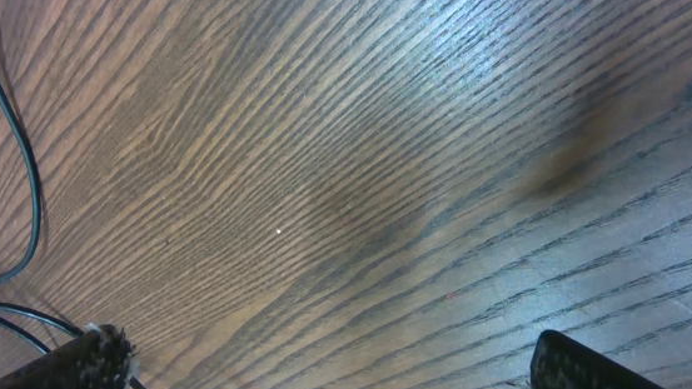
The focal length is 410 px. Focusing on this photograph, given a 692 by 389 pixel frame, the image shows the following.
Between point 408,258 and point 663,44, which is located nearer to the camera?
point 663,44

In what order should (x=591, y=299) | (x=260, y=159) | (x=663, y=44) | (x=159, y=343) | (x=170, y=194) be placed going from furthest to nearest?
(x=159, y=343), (x=170, y=194), (x=260, y=159), (x=591, y=299), (x=663, y=44)

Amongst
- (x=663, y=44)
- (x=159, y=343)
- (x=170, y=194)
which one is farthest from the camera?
(x=159, y=343)

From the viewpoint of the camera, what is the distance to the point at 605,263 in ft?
0.411

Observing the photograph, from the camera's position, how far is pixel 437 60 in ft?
0.408

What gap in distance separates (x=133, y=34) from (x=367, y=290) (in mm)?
143

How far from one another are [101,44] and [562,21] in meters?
0.177

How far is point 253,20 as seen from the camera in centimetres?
14.3

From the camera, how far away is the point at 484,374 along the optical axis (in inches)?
6.11

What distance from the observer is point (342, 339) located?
17.8 cm

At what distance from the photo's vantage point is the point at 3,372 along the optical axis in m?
0.348

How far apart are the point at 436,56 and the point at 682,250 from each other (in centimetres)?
9.0

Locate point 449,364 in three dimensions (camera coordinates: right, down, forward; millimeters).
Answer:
(41, 67, 160)

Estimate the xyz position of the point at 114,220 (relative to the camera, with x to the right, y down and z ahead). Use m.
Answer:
(-0.123, 0.014, 0.212)

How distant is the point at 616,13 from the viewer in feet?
0.342

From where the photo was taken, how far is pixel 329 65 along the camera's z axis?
13.8 centimetres

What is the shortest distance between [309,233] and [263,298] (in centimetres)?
4.6

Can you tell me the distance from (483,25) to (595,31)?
0.092ft

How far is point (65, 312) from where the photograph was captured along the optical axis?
0.880ft

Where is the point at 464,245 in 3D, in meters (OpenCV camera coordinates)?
(0.041, 0.018, 0.141)

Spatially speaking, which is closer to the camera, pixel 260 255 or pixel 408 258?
pixel 408 258

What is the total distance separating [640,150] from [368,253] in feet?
0.300

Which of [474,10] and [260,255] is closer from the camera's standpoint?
[474,10]
